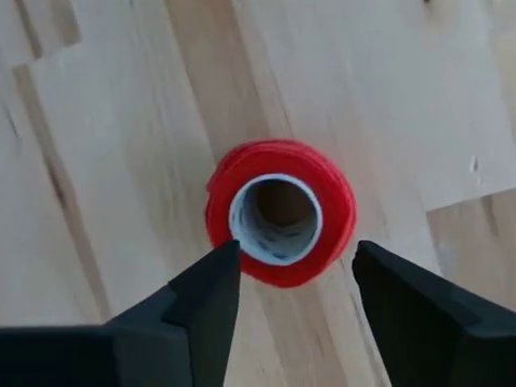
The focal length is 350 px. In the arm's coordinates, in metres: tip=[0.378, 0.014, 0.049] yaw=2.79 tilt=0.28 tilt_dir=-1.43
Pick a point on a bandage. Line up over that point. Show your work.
Bandage: pixel (282, 212)
Going straight down, the gripper lands at: (303, 248)
Gap right in the picture ≈ -0.012 m
Gap up in the picture ≈ 0.004 m
Picture right, in the arm's axes = (cos(yaw), sin(yaw)) = (cos(2.79), sin(2.79)) = (-0.939, 0.344)
Picture up, in the arm's axes = (-sin(yaw), cos(yaw)) = (-0.344, -0.939)
Move = gap right · picture right + gap up · picture up = -0.012 · (-0.939, 0.344) + 0.004 · (-0.344, -0.939) = (0.010, -0.008) m
Goal = tip + move = (0.378, 0.014) + (0.010, -0.008) = (0.388, 0.006) m
Length of the move = √(0.010² + (-0.008)²) = 0.013 m
Already lined up (within 0.02 m)? 0.013 < 0.02, so yes
